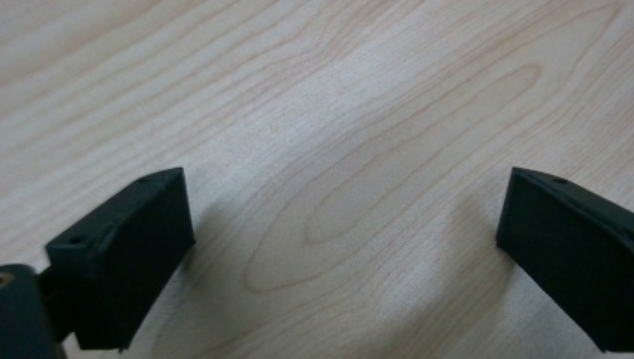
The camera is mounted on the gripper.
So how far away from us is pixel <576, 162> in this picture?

The depth is 10.5 cm.

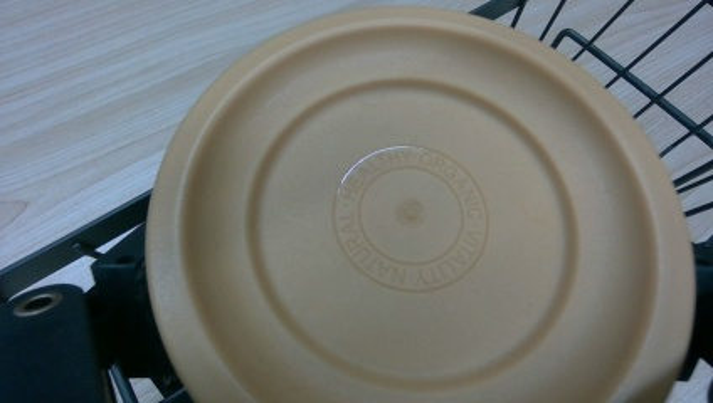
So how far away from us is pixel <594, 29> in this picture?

The depth is 25.2 cm.

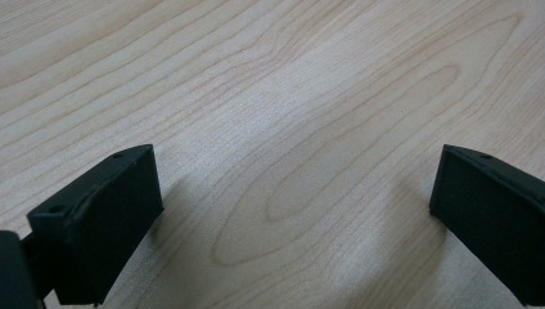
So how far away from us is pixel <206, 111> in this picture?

The depth is 11.2 cm.

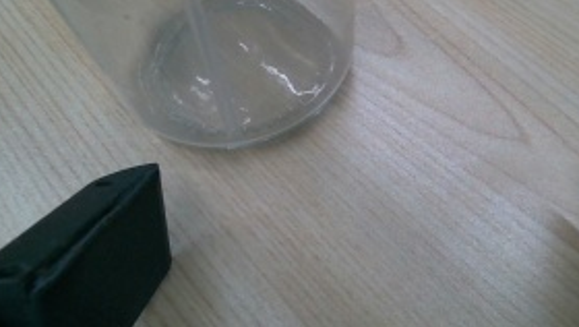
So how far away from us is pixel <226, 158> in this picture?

The depth is 11.0 cm.

